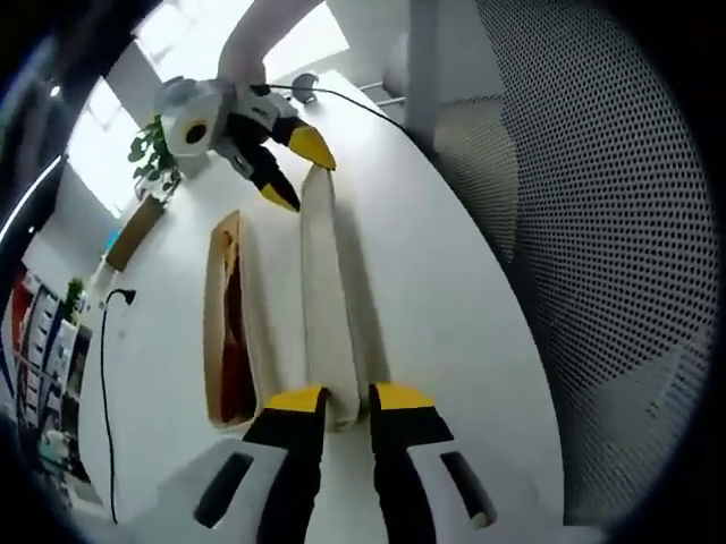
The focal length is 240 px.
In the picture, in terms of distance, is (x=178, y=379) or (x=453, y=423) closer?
(x=453, y=423)

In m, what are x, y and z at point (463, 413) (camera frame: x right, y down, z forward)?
(0.055, 0.070, 0.099)

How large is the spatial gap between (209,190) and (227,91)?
37.7 centimetres

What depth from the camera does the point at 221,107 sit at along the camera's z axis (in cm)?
16.1

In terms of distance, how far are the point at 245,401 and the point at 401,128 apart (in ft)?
1.145

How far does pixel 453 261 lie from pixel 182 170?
0.988 meters

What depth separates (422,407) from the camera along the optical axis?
0.271 feet

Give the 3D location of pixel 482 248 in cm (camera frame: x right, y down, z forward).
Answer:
(8.6, -1.8, 14.6)

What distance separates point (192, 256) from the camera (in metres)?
0.299

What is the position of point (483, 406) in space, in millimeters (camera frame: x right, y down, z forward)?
(66, 67, 97)

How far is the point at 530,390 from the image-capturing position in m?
0.091

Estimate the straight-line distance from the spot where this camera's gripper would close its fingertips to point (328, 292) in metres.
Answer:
0.045

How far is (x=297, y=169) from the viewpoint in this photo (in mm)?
308

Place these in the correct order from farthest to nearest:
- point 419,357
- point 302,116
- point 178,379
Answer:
point 302,116 → point 178,379 → point 419,357

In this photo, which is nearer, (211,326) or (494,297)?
(494,297)

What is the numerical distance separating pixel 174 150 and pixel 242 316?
0.579ft

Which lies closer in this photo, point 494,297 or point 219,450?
point 219,450

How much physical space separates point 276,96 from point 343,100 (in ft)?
1.378

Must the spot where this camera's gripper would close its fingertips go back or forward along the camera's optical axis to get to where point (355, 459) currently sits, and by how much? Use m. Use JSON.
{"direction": "back", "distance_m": 0.022}

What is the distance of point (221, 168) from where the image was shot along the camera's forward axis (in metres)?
0.538

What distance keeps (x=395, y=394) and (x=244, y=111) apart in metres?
0.258

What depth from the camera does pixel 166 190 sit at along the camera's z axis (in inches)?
25.06

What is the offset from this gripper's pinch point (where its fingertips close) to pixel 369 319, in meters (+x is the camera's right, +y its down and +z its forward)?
(0.011, -0.023, 0.025)

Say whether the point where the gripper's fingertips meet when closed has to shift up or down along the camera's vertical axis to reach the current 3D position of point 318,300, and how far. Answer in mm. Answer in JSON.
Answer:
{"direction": "up", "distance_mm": 35}

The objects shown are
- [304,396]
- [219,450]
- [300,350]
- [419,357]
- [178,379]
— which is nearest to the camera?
[219,450]

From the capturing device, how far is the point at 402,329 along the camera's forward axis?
13.8 centimetres

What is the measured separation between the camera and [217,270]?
22.4 centimetres
